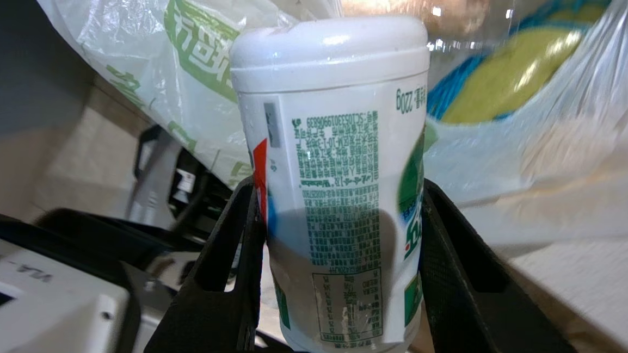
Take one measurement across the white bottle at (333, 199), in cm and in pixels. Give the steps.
Physical size ~ 4.5 cm
Opposite edges: (259, 199), (420, 199)
Apparent size = 420 - 259 = 161 px
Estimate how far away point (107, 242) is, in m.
0.418
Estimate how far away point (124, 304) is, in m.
0.347
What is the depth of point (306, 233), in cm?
9.3
